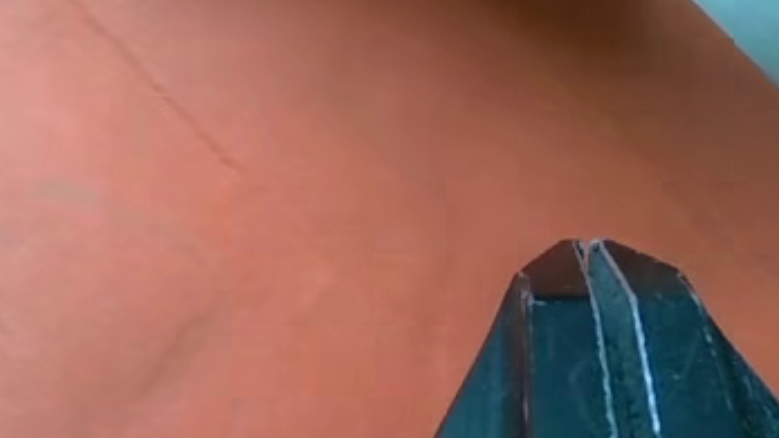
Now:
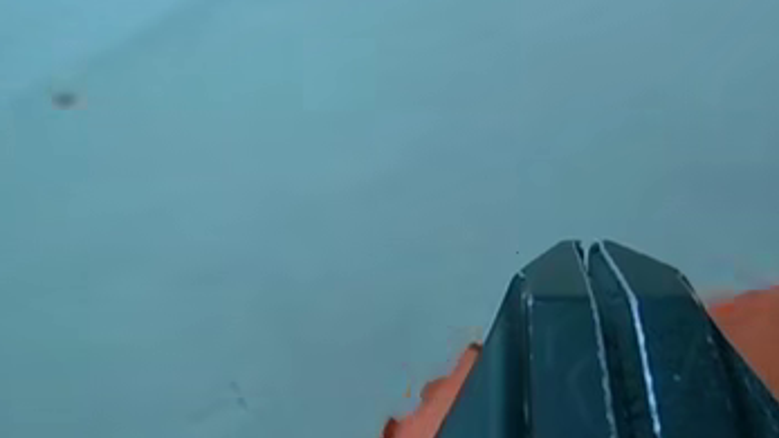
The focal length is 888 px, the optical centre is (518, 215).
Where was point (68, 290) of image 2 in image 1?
out of view
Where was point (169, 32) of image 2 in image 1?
out of view
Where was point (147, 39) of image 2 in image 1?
out of view
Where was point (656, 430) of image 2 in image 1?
on the gripper
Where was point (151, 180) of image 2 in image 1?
out of view
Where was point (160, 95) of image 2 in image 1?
out of view
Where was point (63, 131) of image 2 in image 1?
out of view
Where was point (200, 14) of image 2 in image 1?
out of view
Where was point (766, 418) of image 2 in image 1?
on the gripper
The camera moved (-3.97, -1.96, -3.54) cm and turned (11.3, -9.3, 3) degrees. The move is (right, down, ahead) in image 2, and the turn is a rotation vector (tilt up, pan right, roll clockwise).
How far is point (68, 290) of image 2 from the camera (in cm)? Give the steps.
Match in image 1: out of view, so can't triangulate
Estimated depth ~ 13.9 cm
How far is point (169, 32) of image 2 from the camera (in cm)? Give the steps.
Match in image 1: out of view, so can't triangulate
Estimated depth ~ 18.7 cm
